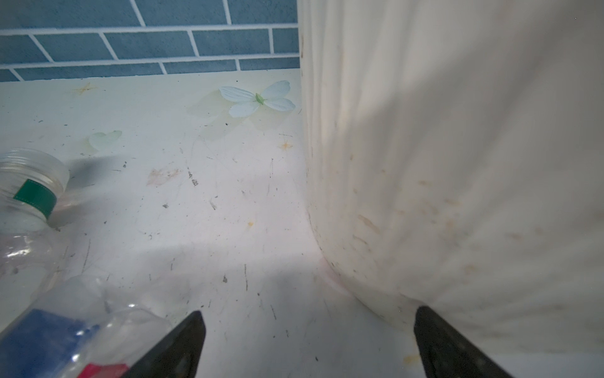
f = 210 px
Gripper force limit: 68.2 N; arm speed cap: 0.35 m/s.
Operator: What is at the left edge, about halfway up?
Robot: A clear plastic bottle with a green band
Operator: By how much, and which way, is the white butterfly seen at (x=258, y=100) off to the side of the gripper? Tell me briefly.
Robot: Approximately 0.066 meters left.
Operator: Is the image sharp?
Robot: No, it is somewhat soft, with blur on the nearby items in the lower left.
Operator: How far should the fingers shift up or down, in the wrist frame, to be in line with the white butterfly seen at (x=258, y=100)? Tell me briefly.
Robot: Approximately 0.067 meters up.
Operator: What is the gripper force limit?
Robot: 68.2 N
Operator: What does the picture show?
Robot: A gripper's dark fingertips above a scuffed white surface, with clear plastic bottles on the left, a large whitish ridged object on the right and a blue brick pattern behind.
